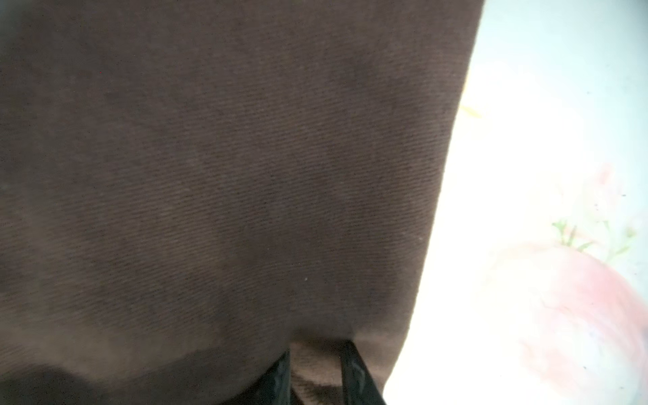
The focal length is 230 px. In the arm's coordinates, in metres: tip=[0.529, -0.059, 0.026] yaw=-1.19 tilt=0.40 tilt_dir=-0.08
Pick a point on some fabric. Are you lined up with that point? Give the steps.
Fabric: pixel (223, 139)
Where the gripper would land: (313, 350)
Offset right in the picture ≈ -0.028 m
Offset up in the picture ≈ 0.075 m
Picture right, in the arm's axes = (cos(yaw), sin(yaw)) = (cos(-1.19), sin(-1.19)) = (0.372, -0.928)
Picture up, in the arm's axes = (-sin(yaw), cos(yaw)) = (0.928, 0.372)
Move = offset right × picture right + offset up × picture up = -0.028 × (0.372, -0.928) + 0.075 × (0.928, 0.372) = (0.059, 0.054) m
Goal = tip + move = (0.529, -0.059) + (0.059, 0.054) = (0.588, -0.005) m
Distance to move = √(0.059² + 0.054²) = 0.080 m
Lined up (within 0.02 m)? 0.080 ≥ 0.02, so no
